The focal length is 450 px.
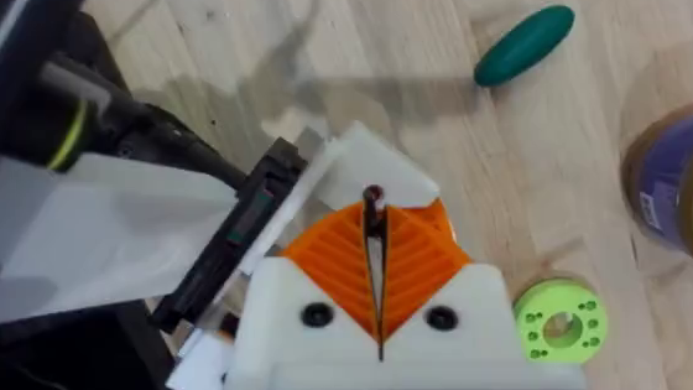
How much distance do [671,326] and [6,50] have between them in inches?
21.49

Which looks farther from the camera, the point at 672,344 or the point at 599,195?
the point at 672,344

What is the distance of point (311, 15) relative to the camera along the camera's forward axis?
375 millimetres

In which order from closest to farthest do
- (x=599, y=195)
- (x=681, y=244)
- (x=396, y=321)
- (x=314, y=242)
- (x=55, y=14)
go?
1. (x=55, y=14)
2. (x=396, y=321)
3. (x=314, y=242)
4. (x=681, y=244)
5. (x=599, y=195)

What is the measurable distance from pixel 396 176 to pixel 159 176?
0.102m

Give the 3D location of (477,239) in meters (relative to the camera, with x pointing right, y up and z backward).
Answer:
(0.122, -0.042, -0.416)

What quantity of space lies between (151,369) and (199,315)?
135.7 cm

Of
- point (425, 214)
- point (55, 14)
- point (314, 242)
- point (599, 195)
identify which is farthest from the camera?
point (599, 195)

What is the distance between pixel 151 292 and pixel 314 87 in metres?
0.240

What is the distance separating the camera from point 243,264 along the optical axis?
21.1cm

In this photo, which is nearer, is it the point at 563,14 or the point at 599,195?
the point at 563,14

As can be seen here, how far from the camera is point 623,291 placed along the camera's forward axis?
42.8 cm

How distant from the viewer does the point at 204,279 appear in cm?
21.5

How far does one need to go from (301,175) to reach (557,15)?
0.893 feet

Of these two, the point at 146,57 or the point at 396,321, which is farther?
the point at 146,57

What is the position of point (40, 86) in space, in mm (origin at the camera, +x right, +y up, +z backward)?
(-64, 23, -99)

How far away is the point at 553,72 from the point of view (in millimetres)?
386

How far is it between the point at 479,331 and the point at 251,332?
65mm

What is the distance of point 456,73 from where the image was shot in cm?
38.5

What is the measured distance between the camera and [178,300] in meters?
0.215

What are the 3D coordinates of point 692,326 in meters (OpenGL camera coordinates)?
(0.347, -0.132, -0.437)

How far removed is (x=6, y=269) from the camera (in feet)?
0.434

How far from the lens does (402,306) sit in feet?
0.446
